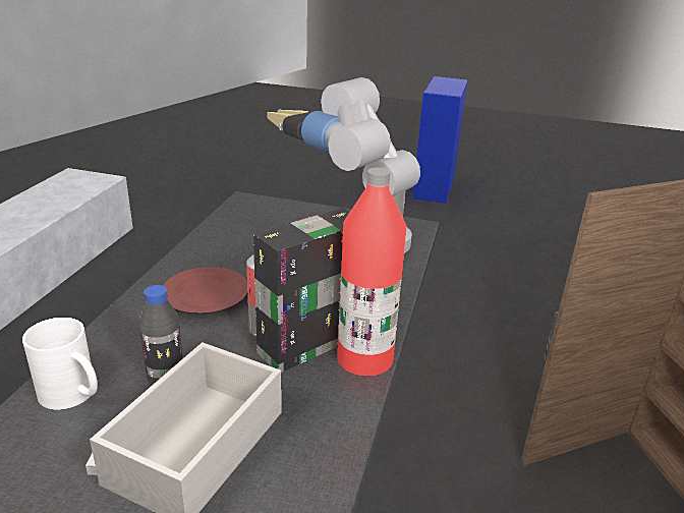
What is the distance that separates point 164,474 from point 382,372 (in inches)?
14.79

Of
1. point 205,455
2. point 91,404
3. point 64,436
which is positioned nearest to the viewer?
point 205,455

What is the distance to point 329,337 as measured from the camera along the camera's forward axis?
0.97m

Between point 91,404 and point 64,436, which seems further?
point 91,404

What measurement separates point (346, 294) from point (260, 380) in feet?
0.56

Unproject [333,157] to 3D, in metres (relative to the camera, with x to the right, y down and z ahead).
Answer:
(-0.016, -0.184, 1.151)

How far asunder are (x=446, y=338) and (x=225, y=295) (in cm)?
133.4

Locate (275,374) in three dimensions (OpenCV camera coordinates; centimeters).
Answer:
(-8.7, 15.5, 81.6)

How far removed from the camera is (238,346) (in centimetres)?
98.5

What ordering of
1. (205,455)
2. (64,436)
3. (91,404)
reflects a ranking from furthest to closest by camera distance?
(91,404) > (64,436) > (205,455)

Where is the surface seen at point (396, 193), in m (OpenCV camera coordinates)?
(0.107, -0.122, 1.210)

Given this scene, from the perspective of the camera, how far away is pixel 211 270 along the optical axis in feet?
3.81

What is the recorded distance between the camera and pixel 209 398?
0.87 metres

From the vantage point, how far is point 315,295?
91.1 cm

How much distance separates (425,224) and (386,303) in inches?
22.01

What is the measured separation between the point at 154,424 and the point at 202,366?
0.10m

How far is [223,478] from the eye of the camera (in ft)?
2.45

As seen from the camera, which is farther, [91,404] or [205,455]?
[91,404]

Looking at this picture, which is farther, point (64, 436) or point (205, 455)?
point (64, 436)

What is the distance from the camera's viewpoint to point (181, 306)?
3.459 ft

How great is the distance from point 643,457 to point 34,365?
168.2cm

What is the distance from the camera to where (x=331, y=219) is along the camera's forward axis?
920mm

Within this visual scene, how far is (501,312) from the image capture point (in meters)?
2.44
